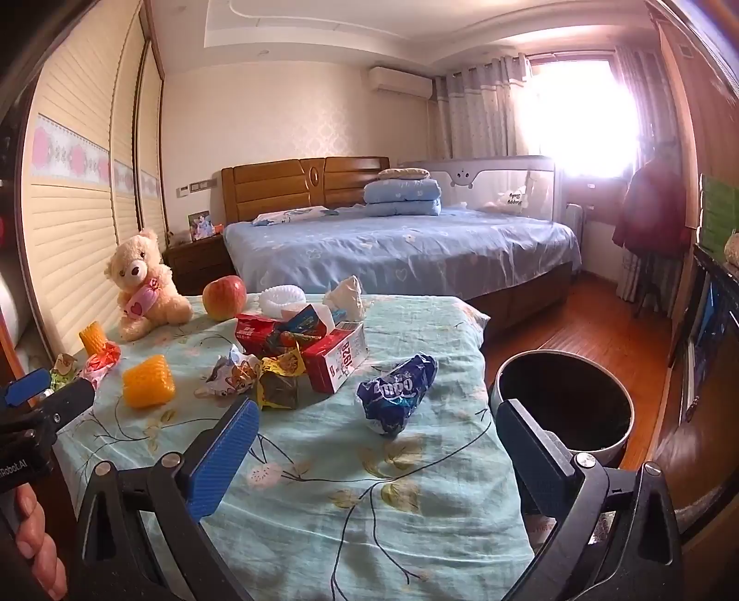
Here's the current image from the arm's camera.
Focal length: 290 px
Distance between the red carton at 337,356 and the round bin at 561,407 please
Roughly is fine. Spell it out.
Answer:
Three hundred fifty-eight millimetres.
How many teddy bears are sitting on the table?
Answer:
Just one
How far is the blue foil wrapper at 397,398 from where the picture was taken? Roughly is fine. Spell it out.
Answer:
Two hundred thirty-two millimetres.
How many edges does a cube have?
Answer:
Twelve edges
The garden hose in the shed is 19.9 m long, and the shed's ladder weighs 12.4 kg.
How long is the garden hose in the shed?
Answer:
19.9 m
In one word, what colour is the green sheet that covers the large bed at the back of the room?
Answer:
Blue
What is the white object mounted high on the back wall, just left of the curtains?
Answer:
It is an air conditioner.
